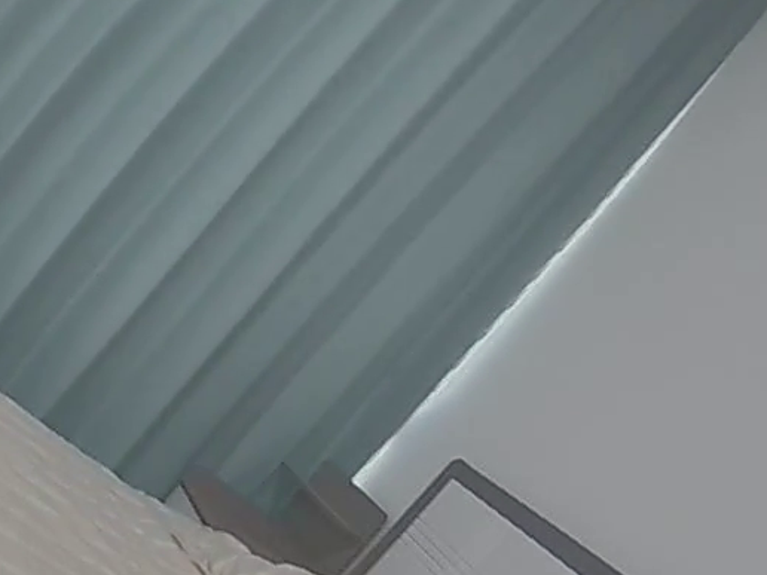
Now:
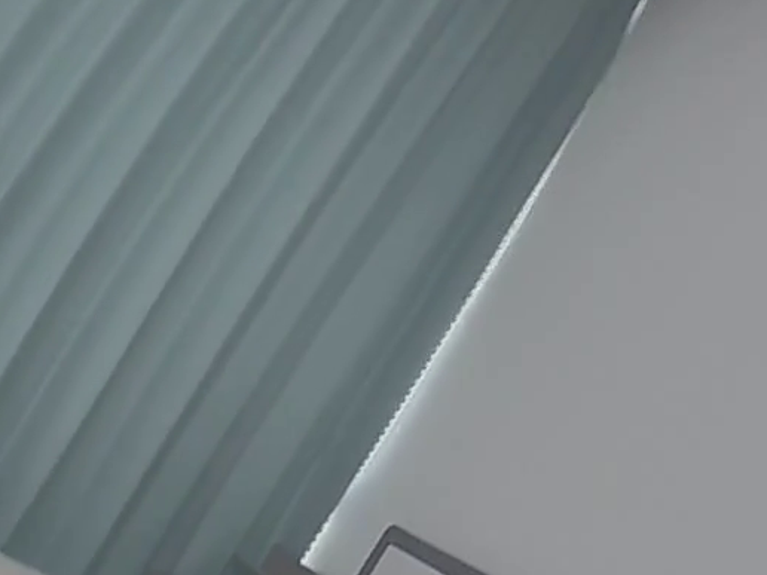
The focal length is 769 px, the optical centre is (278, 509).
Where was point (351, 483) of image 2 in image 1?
[419, 407]
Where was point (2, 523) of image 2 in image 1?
[45, 393]
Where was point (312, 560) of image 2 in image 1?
[365, 481]
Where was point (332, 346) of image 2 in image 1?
[420, 261]
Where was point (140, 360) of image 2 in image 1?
[216, 242]
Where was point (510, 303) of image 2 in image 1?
[617, 248]
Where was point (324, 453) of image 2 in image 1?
[394, 374]
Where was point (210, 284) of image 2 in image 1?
[303, 173]
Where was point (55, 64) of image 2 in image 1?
out of view
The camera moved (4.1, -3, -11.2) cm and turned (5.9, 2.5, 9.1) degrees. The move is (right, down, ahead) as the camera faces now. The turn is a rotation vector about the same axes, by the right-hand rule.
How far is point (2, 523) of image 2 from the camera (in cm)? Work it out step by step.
Same point in image 1: (45, 393)
Lens distortion: too large to triangulate
Depth by eye ≈ 173.3 cm
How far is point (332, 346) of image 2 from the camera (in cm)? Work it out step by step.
Same point in image 1: (420, 261)
Lens distortion: too large to triangulate
Depth by eye ≈ 195.7 cm
